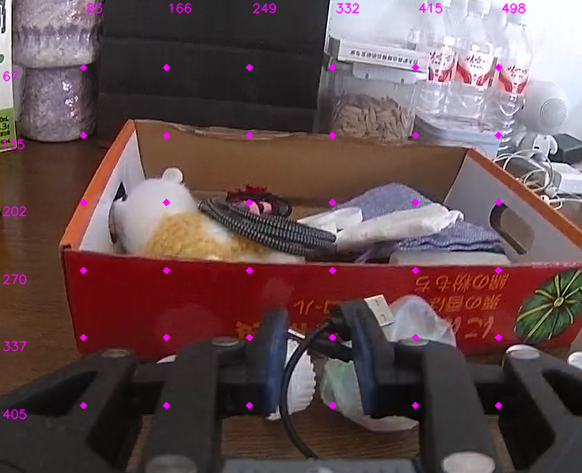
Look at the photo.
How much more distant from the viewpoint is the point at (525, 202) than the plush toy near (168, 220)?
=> 9.1 centimetres
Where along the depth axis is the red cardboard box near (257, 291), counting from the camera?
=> 25.1 centimetres
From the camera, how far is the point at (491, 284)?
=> 27.3 centimetres
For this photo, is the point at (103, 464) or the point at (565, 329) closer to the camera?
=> the point at (103, 464)
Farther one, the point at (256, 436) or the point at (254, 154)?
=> the point at (254, 154)
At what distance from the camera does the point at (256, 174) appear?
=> 46.3 centimetres
